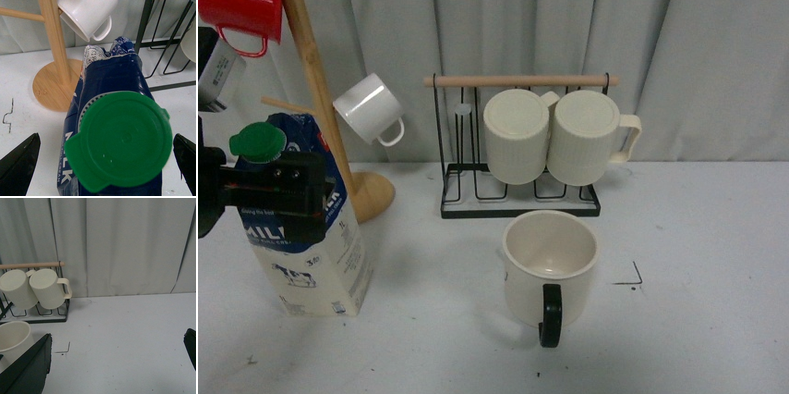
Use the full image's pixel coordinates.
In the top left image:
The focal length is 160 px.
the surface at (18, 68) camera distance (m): 0.34
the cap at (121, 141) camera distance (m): 0.05
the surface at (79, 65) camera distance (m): 0.33
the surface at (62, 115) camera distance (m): 0.28
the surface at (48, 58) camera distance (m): 0.36
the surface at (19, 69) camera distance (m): 0.34
